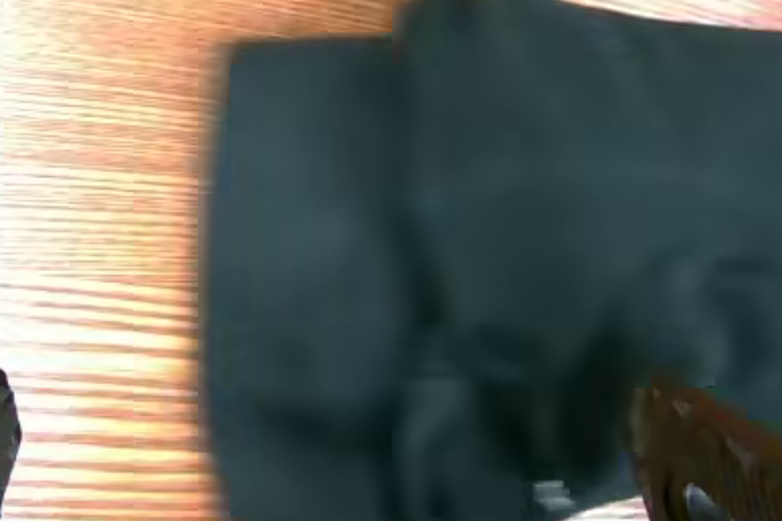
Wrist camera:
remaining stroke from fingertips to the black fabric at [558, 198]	15 centimetres
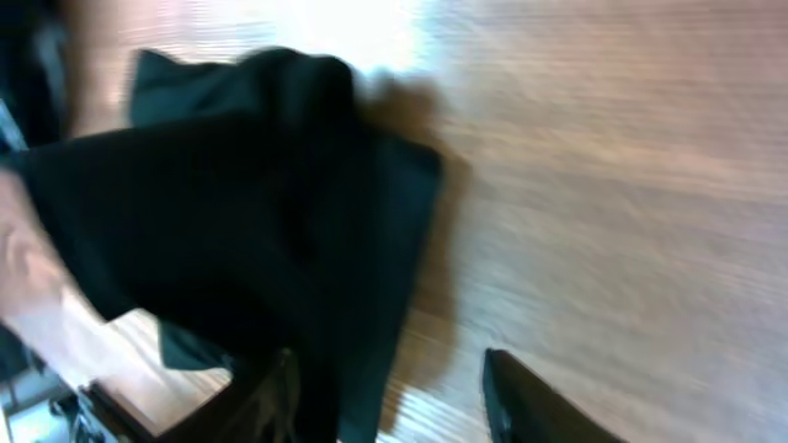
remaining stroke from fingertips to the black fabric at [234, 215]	7 centimetres
